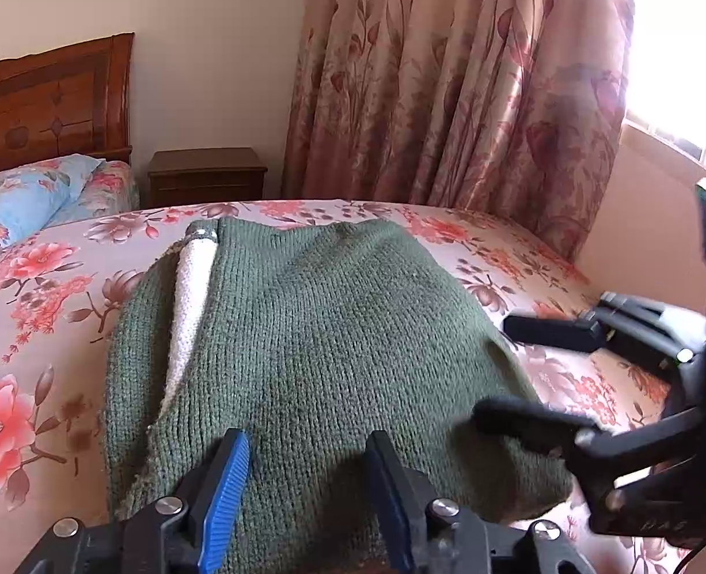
Query: If I'm looking through this camera, how far away is point (105, 448)? Round it.
Result: About 10 cm from the camera.
Query: Tell me the distance between the green knitted garment at pixel (314, 357) and the flowered curtain at pixel (458, 75). Round it.
Result: About 72 cm.
Query: need distance point (105, 448) to the white strip at pixel (193, 294)
Round it.
Result: I get 8 cm.
Query: distance from camera to the dark nightstand at pixel (207, 176)? Round it.
Result: I'd estimate 128 cm.
